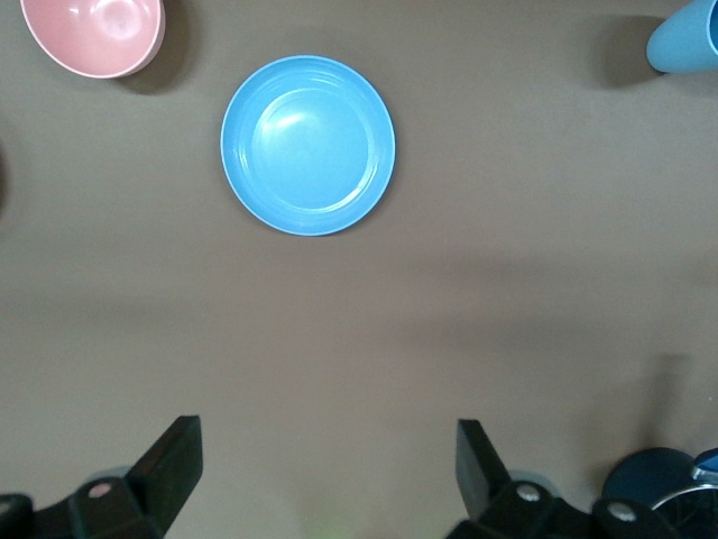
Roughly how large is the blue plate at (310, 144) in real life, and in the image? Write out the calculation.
Physical size ≈ 20.3 cm
Edge pixels: (244, 81), (372, 209)
Size in pixels = √((372 - 244)² + (209 - 81)²) = 181 px
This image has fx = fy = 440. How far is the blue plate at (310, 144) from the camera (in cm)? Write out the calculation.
Distance from the camera = focal length · physical size / size in pixels = 440 · 20.3 / 181 = 49.3 cm
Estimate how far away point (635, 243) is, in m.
0.56
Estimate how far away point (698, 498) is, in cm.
55.6
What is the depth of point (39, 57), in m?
0.49
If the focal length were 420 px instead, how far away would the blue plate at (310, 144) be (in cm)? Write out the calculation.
Distance from the camera = focal length · physical size / size in pixels = 420 · 20.3 / 181 = 47.1 cm
